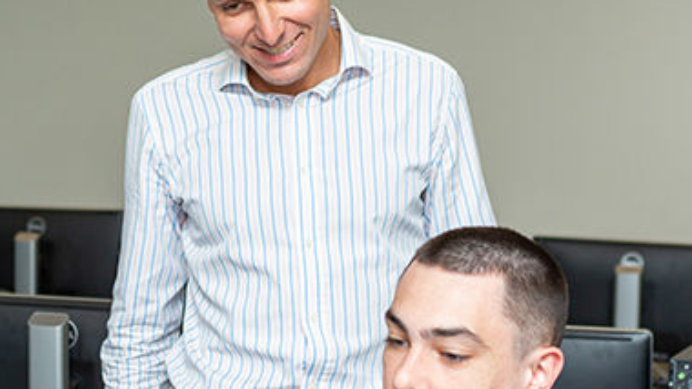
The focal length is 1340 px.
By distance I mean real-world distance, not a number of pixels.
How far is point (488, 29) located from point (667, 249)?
6.03 ft

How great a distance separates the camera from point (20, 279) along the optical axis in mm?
3508

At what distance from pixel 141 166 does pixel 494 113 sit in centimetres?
326

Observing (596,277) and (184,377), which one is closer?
(184,377)

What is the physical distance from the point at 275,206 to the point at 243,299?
13 centimetres

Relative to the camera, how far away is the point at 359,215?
1.76m

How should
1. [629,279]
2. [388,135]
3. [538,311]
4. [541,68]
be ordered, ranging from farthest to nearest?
1. [541,68]
2. [629,279]
3. [388,135]
4. [538,311]

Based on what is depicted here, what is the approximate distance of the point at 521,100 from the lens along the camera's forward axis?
4935 mm

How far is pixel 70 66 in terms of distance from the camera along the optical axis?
5414 mm

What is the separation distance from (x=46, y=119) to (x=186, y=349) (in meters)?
3.76

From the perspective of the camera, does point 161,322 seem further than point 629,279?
No

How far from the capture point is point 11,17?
5514 millimetres

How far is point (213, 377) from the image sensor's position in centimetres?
179

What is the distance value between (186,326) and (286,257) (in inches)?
8.3

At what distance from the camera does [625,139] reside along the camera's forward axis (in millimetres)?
4846

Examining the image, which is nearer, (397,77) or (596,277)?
(397,77)

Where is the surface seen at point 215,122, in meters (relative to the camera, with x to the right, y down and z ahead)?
(-0.17, -0.10, 1.80)

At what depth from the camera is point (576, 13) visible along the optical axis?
488 cm

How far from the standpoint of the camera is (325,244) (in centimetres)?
176

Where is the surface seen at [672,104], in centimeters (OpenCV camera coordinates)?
(114, -31, 481)

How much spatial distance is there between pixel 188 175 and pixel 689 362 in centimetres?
89

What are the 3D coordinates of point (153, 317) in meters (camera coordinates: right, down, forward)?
(-0.27, 0.17, 1.84)

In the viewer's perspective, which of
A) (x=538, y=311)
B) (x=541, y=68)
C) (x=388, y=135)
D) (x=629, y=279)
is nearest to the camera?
(x=538, y=311)
